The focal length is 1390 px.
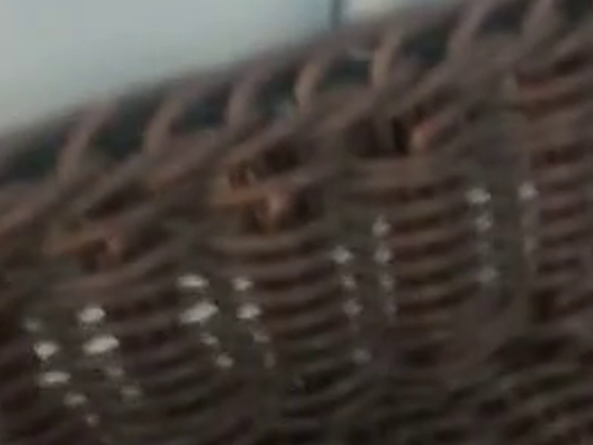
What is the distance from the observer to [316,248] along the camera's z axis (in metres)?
0.20

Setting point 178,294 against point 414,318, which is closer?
point 178,294

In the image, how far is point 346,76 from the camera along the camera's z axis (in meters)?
0.19

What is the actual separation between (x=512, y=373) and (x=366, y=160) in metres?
0.06

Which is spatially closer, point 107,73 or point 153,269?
point 153,269

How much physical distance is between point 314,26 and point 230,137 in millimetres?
71

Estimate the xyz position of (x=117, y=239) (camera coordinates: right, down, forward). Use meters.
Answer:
(-0.024, 0.002, 0.187)

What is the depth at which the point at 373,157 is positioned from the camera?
195 millimetres

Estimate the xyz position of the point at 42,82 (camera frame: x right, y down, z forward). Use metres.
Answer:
(-0.043, -0.024, 0.238)

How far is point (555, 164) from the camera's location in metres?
0.21

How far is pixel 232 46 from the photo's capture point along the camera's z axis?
0.25 m

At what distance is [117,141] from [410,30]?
44 millimetres

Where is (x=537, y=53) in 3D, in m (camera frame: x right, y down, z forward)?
(0.034, -0.024, 0.196)

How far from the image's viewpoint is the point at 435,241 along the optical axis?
210mm

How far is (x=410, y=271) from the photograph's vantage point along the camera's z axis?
21.2 centimetres

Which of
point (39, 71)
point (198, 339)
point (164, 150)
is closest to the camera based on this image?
point (164, 150)

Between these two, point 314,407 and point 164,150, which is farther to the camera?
point 314,407

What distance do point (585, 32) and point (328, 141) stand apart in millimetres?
40

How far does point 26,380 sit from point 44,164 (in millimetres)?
34

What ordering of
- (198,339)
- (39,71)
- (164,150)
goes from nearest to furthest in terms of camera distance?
(164,150)
(198,339)
(39,71)

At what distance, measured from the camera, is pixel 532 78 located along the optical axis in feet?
0.65

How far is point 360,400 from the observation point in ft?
0.74
